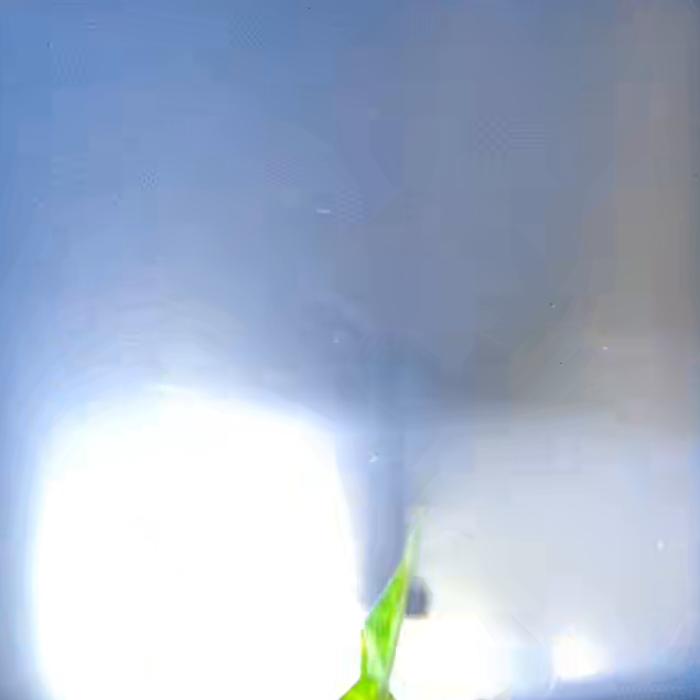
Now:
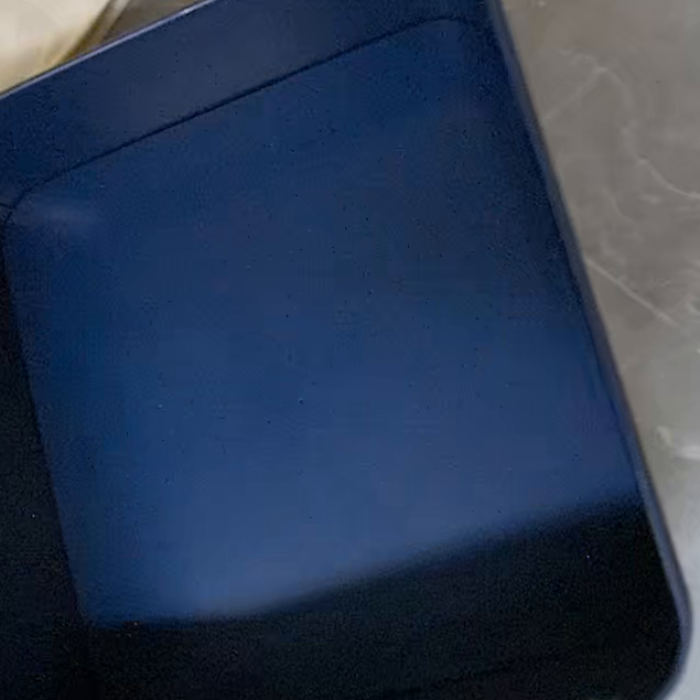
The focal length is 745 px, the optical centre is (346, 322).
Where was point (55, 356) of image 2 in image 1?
out of view
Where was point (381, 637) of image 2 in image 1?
out of view
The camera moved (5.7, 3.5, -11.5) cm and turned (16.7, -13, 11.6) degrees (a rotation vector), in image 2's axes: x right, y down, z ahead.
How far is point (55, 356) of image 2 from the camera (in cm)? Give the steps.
Match in image 1: out of view, so can't triangulate
Depth ≈ 26.3 cm
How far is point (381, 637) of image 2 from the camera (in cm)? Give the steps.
Match in image 1: out of view, so can't triangulate
Depth ≈ 23.0 cm
